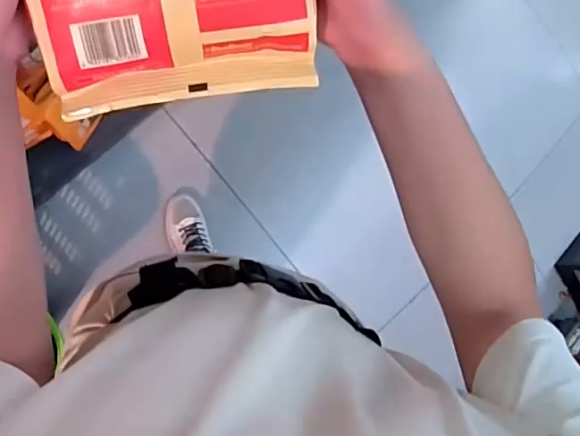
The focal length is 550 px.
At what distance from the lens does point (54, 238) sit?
127.2 centimetres

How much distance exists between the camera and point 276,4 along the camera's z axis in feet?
0.853

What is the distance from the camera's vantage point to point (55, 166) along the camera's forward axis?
1221 mm

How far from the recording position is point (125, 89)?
0.920 feet

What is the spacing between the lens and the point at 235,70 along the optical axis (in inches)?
11.24
